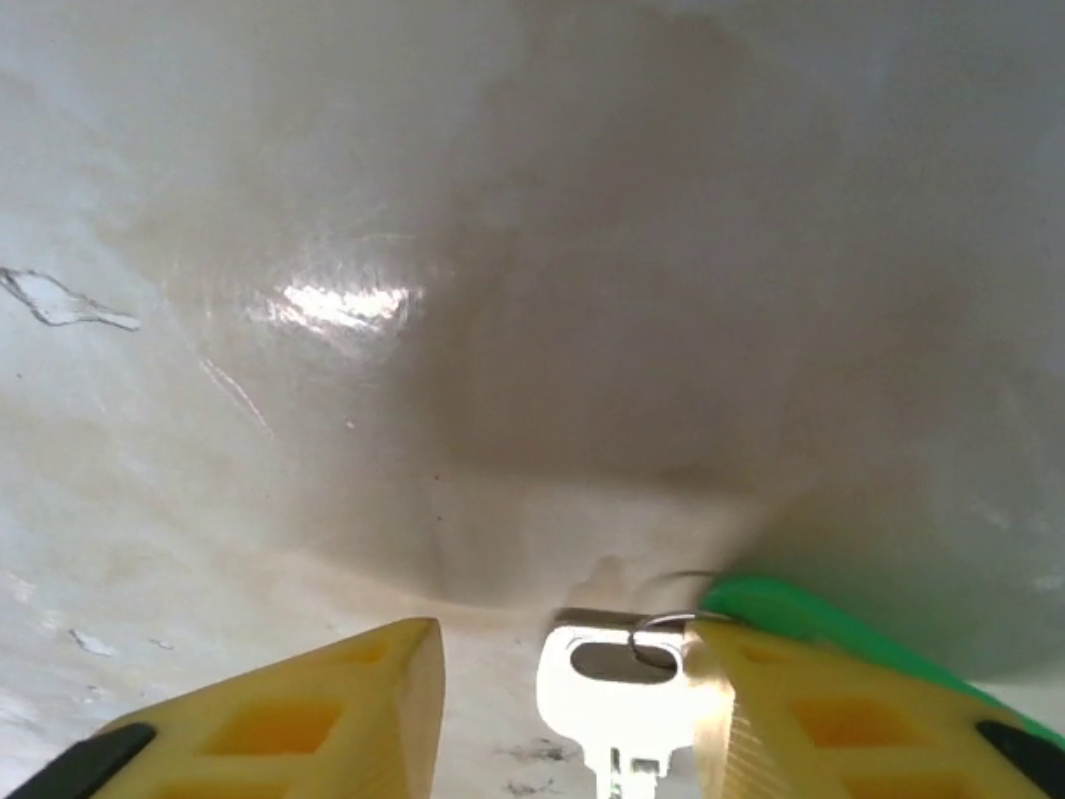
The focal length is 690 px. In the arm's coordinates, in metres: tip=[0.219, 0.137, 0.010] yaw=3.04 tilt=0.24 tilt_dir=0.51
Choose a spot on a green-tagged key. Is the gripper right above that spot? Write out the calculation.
Green-tagged key: pixel (606, 701)
Where the gripper would land: (571, 627)
Gap right in the image ≈ 0.006 m
Gap up in the image ≈ -0.011 m
Image right, in the arm's axes = (cos(yaw), sin(yaw)) = (cos(3.04), sin(3.04)) = (-0.995, 0.101)
Image up, in the arm's axes = (-sin(yaw), cos(yaw)) = (-0.101, -0.995)
Move = gap right × image right + gap up × image up = 0.006 × (-0.995, 0.101) + (-0.011) × (-0.101, -0.995) = (-0.005, 0.012) m
Target = tip + move = (0.219, 0.137) + (-0.005, 0.012) = (0.214, 0.149) m
Length of the move = √((-0.005)² + 0.012²) = 0.013 m
Lined up (within 0.02 m)? 0.013 < 0.02, so yes
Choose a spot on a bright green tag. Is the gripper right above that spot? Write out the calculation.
Bright green tag: pixel (843, 638)
Where the gripper would land: (571, 627)
Gap right in the image ≈ 0.034 m
Gap up in the image ≈ 0.010 m
Image right, in the arm's axes = (cos(yaw), sin(yaw)) = (cos(3.04), sin(3.04)) = (-0.995, 0.101)
Image up, in the arm's axes = (-sin(yaw), cos(yaw)) = (-0.101, -0.995)
Move = gap right × image right + gap up × image up = 0.034 × (-0.995, 0.101) + 0.010 × (-0.101, -0.995) = (-0.035, -0.007) m
Target = tip + move = (0.219, 0.137) + (-0.035, -0.007) = (0.184, 0.130) m
Length of the move = √((-0.035)² + (-0.007)²) = 0.036 m
Lined up (within 0.02 m)? 0.036 ≥ 0.02, so no
